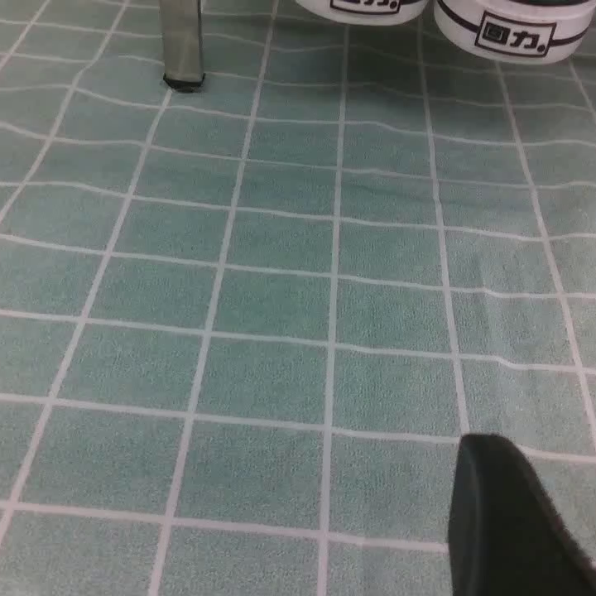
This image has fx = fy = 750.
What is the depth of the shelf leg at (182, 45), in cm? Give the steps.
Physical size ≈ 2.1 cm
Edge pixels: (162, 47), (202, 45)
Size in pixels = √((202 - 162)² + (47 - 45)²) = 40 px
Distance from the camera = focal length · physical size / size in pixels = 750 · 2.1 / 40 = 39.4 cm
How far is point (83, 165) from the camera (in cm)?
35.8
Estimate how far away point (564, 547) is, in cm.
8.7
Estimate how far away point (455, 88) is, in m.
0.44
